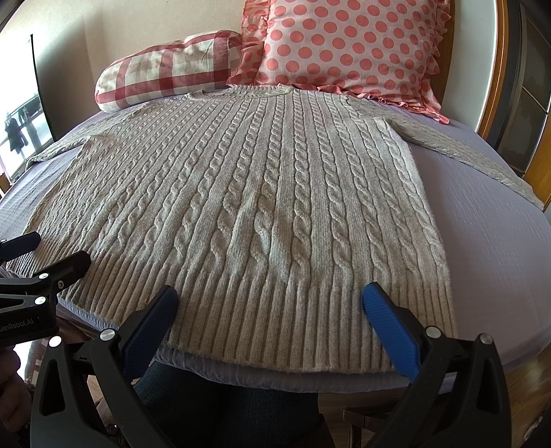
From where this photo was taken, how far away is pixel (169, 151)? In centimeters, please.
Approx. 22.0 centimeters.
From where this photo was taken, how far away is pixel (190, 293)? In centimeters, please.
Approx. 11.2 centimeters.
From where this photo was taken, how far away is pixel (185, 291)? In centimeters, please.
Approx. 11.2 centimeters.
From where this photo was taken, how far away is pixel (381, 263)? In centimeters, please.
Approx. 12.4 centimeters.
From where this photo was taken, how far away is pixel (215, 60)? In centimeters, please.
Approx. 36.9 centimeters.
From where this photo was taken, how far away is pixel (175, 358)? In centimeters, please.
Approx. 9.1 centimeters.
